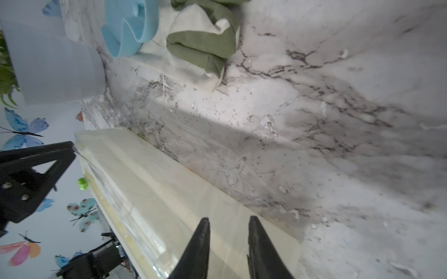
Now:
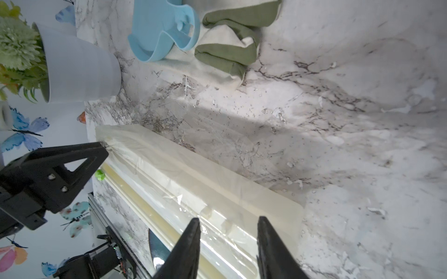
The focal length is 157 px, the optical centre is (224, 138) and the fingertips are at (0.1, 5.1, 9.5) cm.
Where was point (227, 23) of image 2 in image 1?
[198, 1]
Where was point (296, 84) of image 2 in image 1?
[290, 84]
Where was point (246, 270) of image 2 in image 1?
out of view
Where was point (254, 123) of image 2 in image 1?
[238, 133]
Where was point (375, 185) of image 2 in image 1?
[404, 235]
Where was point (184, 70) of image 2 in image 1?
[157, 66]
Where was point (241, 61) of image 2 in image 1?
[218, 52]
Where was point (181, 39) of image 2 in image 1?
[139, 26]
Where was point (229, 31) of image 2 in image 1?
[200, 12]
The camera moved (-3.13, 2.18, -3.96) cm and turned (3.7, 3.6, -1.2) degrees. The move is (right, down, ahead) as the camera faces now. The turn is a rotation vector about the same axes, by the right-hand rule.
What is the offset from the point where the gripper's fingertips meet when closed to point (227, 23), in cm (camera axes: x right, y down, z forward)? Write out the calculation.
In image 1: (198, 1)
Lens distortion: small
Without the rotation = (198, 1) rotated by (-3.7, -3.6, 1.2) degrees = (192, 16)
Parallax in x = 192 - 227 = -35 px
Pixels from centre = 192 - 224 = -32 px
Depth = (focal length * move right - pixels from centre * move ahead) / parallax = (157 * (-3.13) - (-32) * (-3.96)) / (-35) = (-491.41 - 126.72) / (-35) = -618.13 / (-35) = 17.7 cm
Right of the camera: about 0.4 cm
Down from the camera: about -12.2 cm
From the fingertips = (right, down, depth) - fingertips = (0.4, -12.2, 17.7) - (0.1, 5.1, 9.5) = (0.3, -17.3, 8.2) cm
If I closed now, would that point be between the fingertips? no
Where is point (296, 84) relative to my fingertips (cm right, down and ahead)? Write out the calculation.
In image 1: (290, 84)
Lens distortion: small
Without the rotation = (290, 84) rotated by (-3.7, -3.6, 1.2) degrees = (278, 97)
Parallax in x = 278 - 296 = -18 px
Pixels from centre = 278 - 224 = 54 px
Depth = (focal length * move right - pixels from centre * move ahead) / parallax = (157 * (-3.13) - 54 * (-3.96)) / (-18) = (-491.41 - (-213.84)) / (-18) = -277.57 / (-18) = 15.4 cm
Right of the camera: about 7.1 cm
Down from the camera: about -4.9 cm
From the fingertips = (right, down, depth) - fingertips = (7.1, -4.9, 15.4) - (0.1, 5.1, 9.5) = (7.0, -10.0, 5.9) cm
If I closed now, would that point be between the fingertips? no
